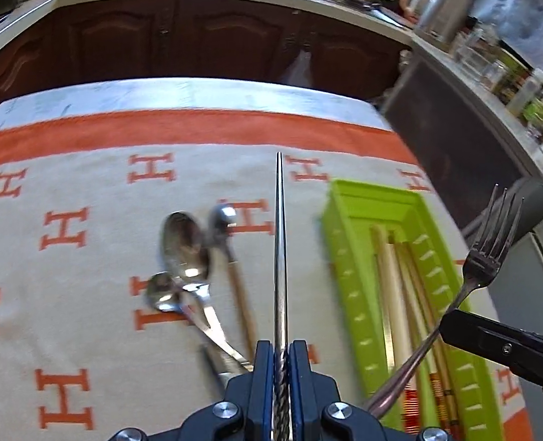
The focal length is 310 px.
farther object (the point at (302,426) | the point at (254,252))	point at (254,252)
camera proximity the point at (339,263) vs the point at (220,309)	point at (220,309)
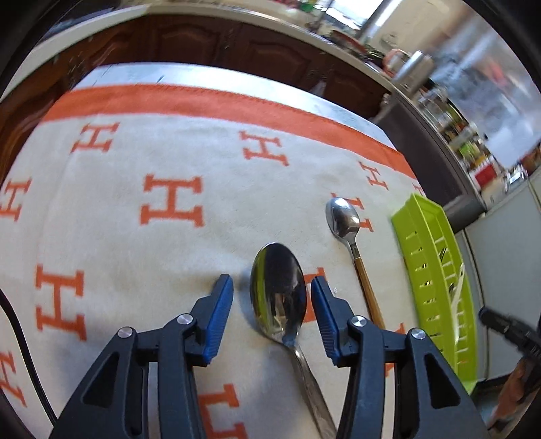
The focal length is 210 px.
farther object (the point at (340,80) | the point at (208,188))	point at (340,80)
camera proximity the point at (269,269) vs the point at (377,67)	point at (269,269)
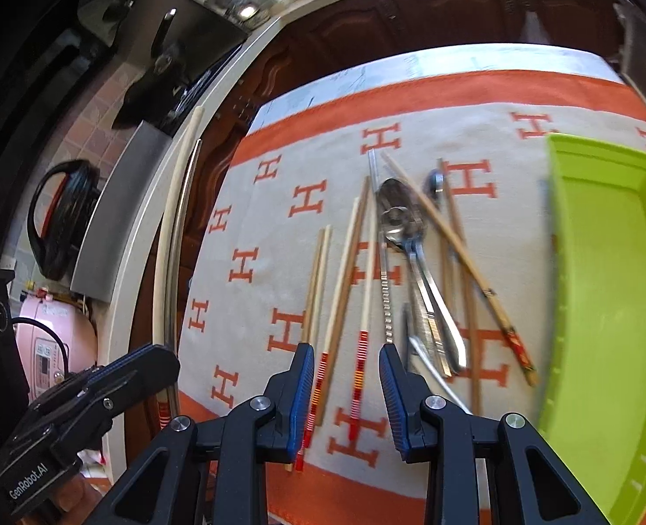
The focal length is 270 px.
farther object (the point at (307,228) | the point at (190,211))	point at (190,211)
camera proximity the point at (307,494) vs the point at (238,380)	point at (307,494)
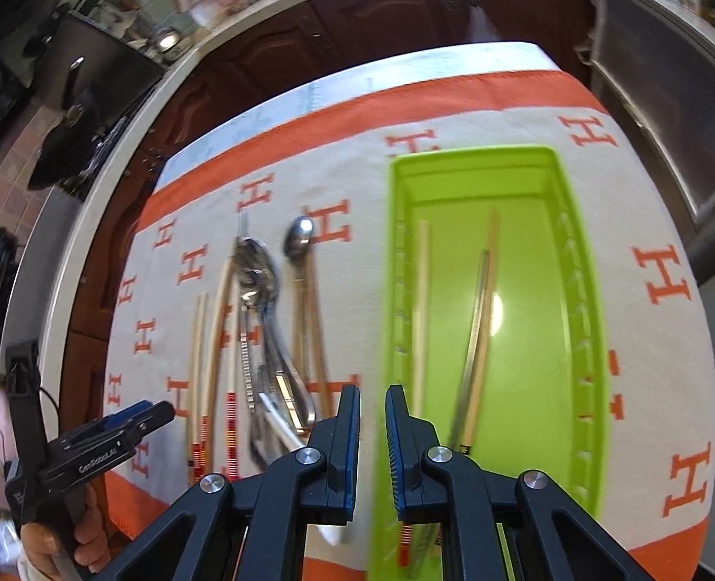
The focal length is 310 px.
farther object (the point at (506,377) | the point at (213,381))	point at (213,381)
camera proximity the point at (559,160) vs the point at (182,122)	point at (559,160)
